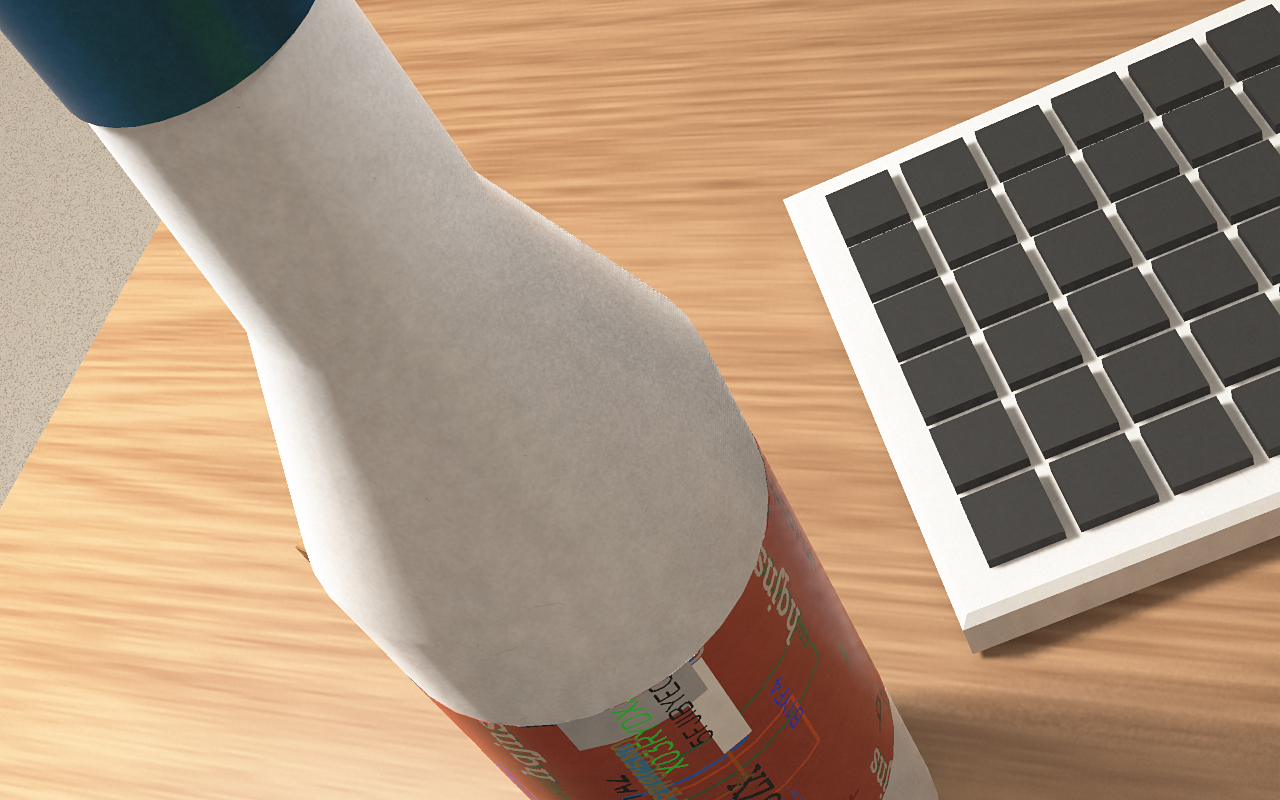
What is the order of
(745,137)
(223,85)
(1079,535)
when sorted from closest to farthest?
(223,85), (1079,535), (745,137)

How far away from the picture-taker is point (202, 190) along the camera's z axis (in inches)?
6.40

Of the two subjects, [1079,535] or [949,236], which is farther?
[949,236]

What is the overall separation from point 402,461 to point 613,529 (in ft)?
0.089

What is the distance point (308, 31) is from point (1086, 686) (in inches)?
8.63

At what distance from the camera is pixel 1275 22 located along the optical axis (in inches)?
14.91

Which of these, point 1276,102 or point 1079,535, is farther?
point 1276,102

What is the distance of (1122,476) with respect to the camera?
0.324 m

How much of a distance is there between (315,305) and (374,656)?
223mm

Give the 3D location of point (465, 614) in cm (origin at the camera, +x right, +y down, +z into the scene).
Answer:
(-2.1, 2.6, 20.0)

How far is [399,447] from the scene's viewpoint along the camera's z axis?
0.187 m

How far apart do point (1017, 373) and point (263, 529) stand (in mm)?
193

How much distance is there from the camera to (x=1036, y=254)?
367 millimetres

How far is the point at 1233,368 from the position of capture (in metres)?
0.329

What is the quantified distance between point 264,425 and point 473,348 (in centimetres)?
27.2

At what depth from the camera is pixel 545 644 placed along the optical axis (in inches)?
8.02

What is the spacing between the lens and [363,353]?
7.11 inches

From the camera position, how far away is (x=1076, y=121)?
0.382m

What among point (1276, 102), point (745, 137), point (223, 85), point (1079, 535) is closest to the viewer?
point (223, 85)

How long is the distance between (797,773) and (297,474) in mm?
95

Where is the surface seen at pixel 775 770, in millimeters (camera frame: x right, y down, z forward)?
(20, 55, 246)

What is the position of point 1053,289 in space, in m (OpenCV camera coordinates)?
(0.090, -0.024, 0.360)
